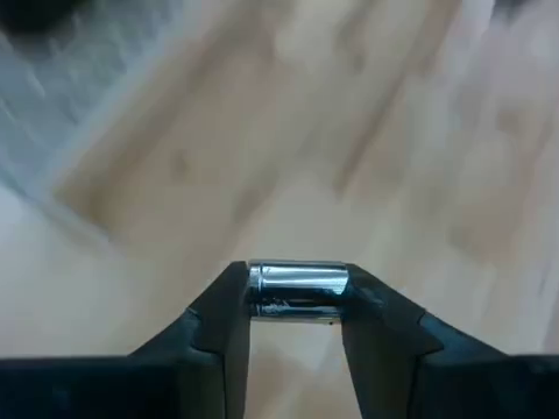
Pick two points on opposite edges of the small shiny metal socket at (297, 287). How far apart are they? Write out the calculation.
True size ≈ 1.6 cm
Edges: (297, 321), (298, 261)
Apparent size = √((298 − 297)² + (321 − 261)²) = 60 px
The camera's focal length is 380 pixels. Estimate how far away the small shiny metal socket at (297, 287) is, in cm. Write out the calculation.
Distance = focal length × true size ÷ apparent size = 380 × 1.6 ÷ 60 = 10.1 cm
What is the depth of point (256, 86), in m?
0.35
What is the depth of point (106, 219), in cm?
29.2
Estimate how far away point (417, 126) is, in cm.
33.9
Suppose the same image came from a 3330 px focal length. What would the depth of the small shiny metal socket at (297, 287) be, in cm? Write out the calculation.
Distance = focal length × true size ÷ apparent size = 3330 × 1.6 ÷ 60 = 88.8 cm
